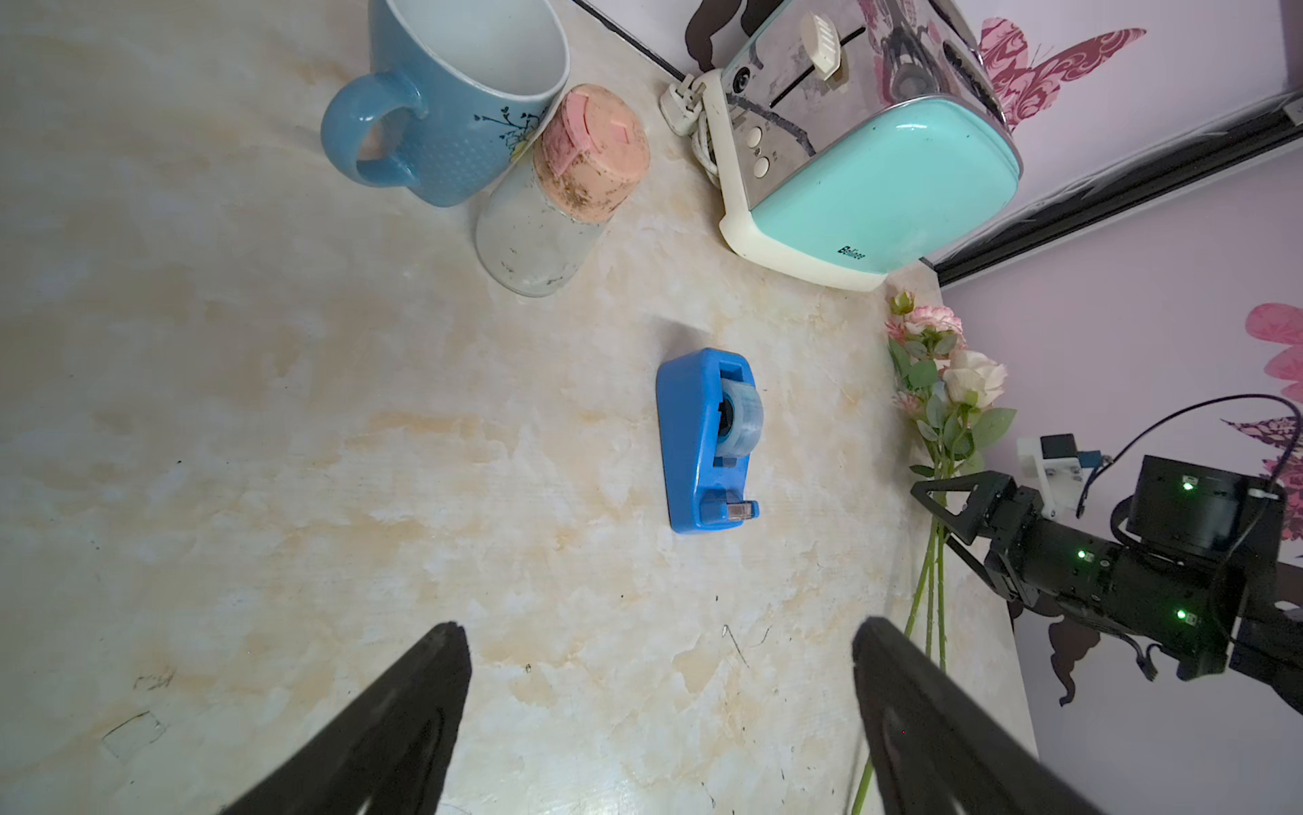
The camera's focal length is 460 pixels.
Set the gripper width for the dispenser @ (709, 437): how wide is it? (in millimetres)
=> 69
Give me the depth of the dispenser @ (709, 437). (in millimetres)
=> 307
